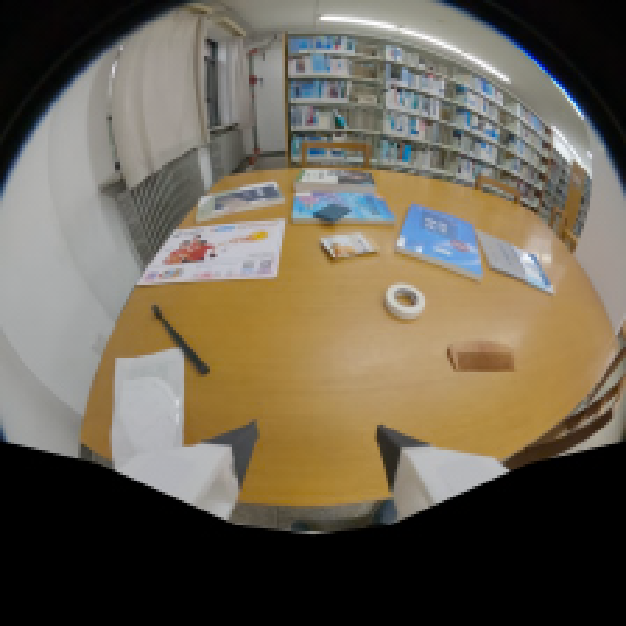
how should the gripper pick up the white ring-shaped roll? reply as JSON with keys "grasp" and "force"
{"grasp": "close the jaws across the outer rim, or pinch one side of the ring through the hole", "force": "light to moderate, so the roll isn't squashed"}
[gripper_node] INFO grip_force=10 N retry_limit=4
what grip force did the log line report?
10 N
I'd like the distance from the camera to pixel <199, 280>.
42.2 cm
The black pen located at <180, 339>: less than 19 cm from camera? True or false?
False
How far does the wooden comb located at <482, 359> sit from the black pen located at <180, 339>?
45.8 cm
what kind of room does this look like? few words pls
a library or reading room
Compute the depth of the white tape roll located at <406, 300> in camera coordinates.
38.3 cm
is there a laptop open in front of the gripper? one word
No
